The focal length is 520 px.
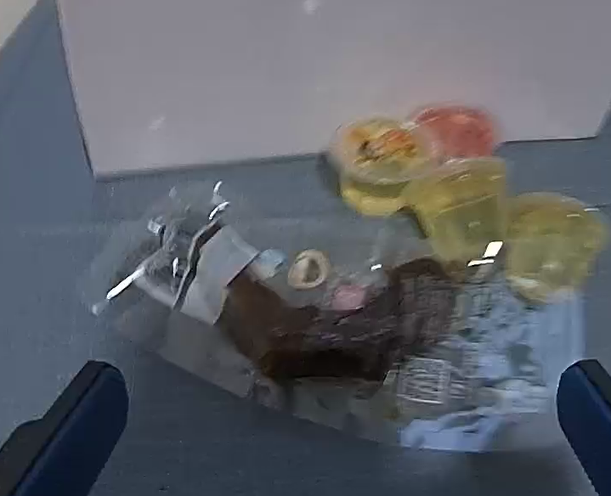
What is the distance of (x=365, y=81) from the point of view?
0.216m

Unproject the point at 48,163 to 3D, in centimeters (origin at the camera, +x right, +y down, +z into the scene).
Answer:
(-12.6, -3.9, 23.1)

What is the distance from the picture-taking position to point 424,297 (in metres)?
0.185

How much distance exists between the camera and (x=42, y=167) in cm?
22.9

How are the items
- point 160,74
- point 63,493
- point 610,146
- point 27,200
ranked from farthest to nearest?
point 610,146 > point 27,200 > point 160,74 > point 63,493

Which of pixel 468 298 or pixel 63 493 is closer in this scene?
pixel 63 493

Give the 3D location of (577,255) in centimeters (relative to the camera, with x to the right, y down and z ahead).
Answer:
(10.2, 0.4, 17.8)

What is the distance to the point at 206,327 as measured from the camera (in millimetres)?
183

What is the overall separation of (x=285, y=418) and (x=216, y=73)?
0.433ft

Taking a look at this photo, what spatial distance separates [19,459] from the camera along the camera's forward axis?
7.4 cm

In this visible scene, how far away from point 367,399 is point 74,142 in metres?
0.187

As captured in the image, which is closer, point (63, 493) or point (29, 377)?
point (63, 493)

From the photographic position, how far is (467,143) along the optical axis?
219 millimetres

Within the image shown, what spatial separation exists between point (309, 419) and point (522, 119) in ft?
0.620

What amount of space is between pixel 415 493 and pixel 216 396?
0.234 ft

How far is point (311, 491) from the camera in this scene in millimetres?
148

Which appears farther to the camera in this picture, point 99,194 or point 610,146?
point 610,146

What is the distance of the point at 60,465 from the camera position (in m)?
0.080

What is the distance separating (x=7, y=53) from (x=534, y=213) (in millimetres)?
338

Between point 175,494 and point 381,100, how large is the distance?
179mm

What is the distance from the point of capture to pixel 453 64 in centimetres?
21.6

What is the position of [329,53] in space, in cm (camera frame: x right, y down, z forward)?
(0.9, -7.8, 20.1)

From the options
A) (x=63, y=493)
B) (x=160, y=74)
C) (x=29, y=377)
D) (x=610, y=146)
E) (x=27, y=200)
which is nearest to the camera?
(x=63, y=493)
